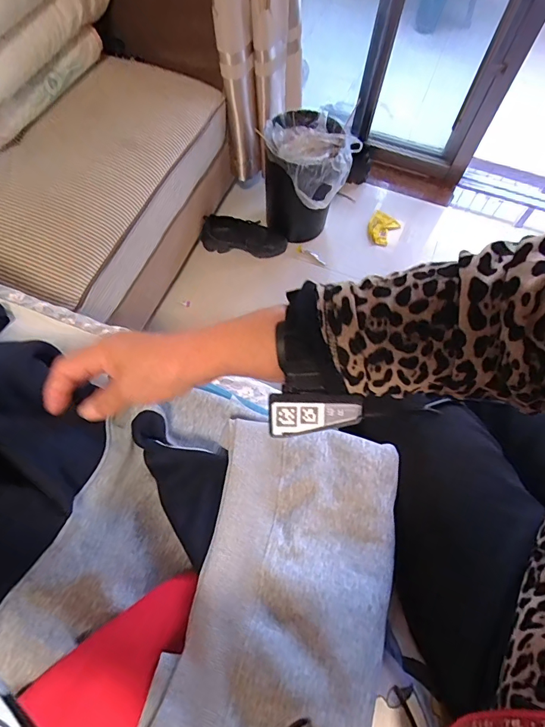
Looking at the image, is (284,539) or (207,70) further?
(207,70)

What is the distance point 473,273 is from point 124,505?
1.264ft

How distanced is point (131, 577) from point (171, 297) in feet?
2.815

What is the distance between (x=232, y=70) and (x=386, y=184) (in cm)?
71.4

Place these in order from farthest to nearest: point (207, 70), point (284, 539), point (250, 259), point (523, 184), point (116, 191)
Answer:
point (523, 184), point (250, 259), point (207, 70), point (116, 191), point (284, 539)

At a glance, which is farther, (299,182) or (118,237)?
(299,182)

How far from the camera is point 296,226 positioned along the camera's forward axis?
1.264m

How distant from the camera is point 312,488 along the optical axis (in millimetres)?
417

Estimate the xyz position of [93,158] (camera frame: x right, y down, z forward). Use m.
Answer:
(-0.371, -0.425, 0.855)

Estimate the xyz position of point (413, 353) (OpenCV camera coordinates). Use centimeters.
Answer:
(9.1, -0.6, 26.5)

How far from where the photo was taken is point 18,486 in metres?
0.354

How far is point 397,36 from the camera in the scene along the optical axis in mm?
1261

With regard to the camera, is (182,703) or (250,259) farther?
(250,259)

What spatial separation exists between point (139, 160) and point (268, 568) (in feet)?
2.824

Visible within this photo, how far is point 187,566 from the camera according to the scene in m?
0.419

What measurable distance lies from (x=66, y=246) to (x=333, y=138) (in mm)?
685

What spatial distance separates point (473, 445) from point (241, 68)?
3.387ft

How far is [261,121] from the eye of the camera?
3.725 ft

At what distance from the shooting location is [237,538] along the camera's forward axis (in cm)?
40.3

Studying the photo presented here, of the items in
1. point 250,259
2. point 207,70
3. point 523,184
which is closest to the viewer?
point 207,70

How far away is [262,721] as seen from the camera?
0.336 meters

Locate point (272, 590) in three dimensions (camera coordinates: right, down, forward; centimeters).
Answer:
(0.0, 20.4, 37.1)

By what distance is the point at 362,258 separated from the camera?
4.134 ft
